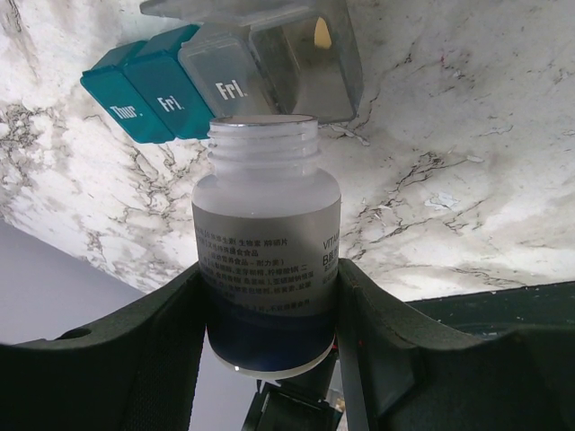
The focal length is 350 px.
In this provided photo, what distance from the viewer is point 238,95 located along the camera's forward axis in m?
0.126

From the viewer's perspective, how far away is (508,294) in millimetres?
219

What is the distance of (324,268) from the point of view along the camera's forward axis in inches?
4.47

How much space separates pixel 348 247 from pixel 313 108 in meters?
0.126

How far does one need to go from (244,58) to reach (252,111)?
0.021 m

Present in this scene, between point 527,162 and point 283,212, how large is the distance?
10.4cm

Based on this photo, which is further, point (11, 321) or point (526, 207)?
point (11, 321)

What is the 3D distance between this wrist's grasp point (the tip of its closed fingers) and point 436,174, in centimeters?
8.3

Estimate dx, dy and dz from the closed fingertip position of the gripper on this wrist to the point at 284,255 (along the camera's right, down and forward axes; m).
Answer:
(0.005, -0.008, -0.046)

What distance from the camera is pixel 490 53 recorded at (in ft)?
0.358

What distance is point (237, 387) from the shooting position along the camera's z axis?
0.645 meters

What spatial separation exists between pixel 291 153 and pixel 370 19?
2.13 inches

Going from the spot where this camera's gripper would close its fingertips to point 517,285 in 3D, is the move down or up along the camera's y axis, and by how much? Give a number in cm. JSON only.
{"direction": "down", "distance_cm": 2.0}

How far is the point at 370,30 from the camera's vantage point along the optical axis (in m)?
0.115

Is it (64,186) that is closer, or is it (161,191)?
(161,191)

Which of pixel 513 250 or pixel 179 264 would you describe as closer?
pixel 513 250

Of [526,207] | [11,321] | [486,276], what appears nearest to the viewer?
[526,207]

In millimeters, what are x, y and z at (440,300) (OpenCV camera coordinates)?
(109, 58, 254)

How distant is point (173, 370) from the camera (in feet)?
0.313

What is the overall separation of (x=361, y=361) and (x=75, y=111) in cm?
21.4

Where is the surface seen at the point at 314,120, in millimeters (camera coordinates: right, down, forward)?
(7, -29, 103)

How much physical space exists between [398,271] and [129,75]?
19.5 centimetres

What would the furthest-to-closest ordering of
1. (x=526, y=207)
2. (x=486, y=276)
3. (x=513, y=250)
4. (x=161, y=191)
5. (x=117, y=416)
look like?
(x=161, y=191)
(x=486, y=276)
(x=513, y=250)
(x=526, y=207)
(x=117, y=416)

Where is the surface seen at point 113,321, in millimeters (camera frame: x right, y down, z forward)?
(-41, 24, 82)

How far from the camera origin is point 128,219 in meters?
0.327

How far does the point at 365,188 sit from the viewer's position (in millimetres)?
181

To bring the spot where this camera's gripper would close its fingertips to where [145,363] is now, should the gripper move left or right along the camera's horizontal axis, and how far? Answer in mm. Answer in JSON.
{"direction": "left", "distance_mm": 25}
